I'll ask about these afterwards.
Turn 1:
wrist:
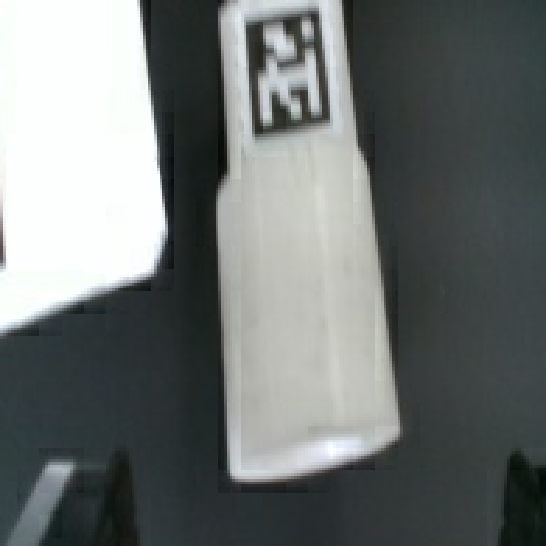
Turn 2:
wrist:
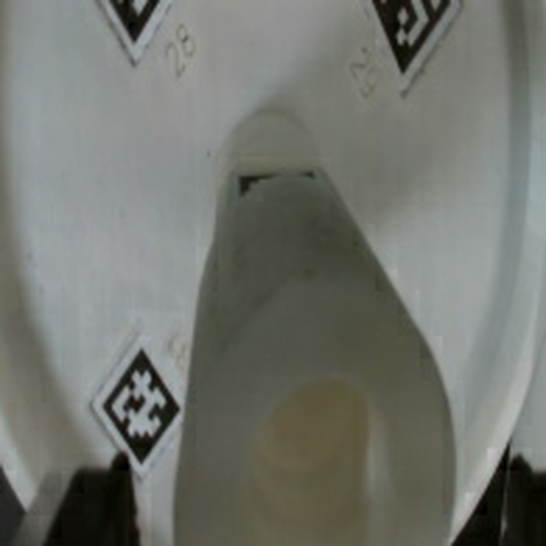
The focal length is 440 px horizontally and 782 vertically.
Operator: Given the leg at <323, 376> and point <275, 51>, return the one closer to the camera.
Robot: the leg at <323, 376>
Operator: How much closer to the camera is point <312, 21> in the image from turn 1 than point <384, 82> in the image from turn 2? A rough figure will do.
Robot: 4 cm
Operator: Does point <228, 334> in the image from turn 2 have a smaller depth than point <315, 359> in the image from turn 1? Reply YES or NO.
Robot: YES
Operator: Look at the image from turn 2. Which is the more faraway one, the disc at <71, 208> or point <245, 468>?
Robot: the disc at <71, 208>
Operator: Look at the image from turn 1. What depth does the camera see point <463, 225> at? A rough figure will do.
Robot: ~15 cm
